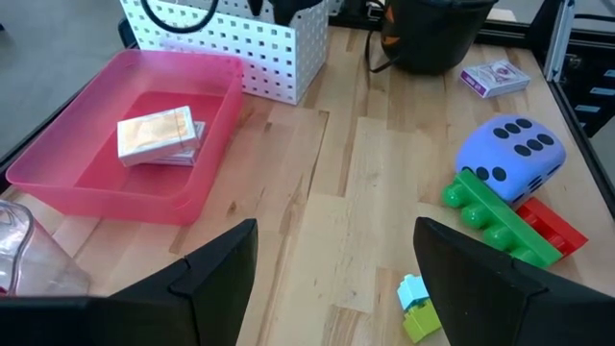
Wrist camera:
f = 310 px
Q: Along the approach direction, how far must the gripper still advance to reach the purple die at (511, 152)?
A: The purple die at (511, 152): 0.217 m.
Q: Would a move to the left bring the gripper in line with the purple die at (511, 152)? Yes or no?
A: No
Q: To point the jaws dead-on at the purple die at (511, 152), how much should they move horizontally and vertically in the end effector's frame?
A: Go 0.200 m right and 0.032 m down.
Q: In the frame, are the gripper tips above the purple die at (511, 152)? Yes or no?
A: No.
